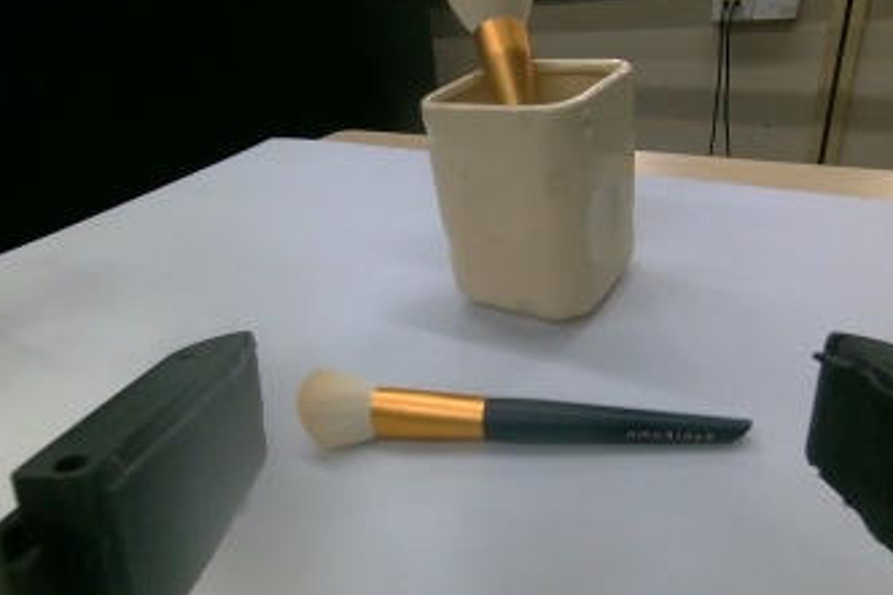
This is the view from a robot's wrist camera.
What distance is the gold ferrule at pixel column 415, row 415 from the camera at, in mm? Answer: The gold ferrule at pixel column 415, row 415 lies at roughly 233mm from the camera.
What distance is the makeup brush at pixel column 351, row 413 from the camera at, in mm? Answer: The makeup brush at pixel column 351, row 413 lies at roughly 233mm from the camera.
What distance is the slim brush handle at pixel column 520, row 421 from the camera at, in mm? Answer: The slim brush handle at pixel column 520, row 421 lies at roughly 226mm from the camera.
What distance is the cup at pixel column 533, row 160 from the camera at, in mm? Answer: The cup at pixel column 533, row 160 lies at roughly 242mm from the camera.
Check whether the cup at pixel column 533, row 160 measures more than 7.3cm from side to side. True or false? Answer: True
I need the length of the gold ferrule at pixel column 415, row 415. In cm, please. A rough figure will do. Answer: The real-world length of the gold ferrule at pixel column 415, row 415 comes to approximately 4cm.
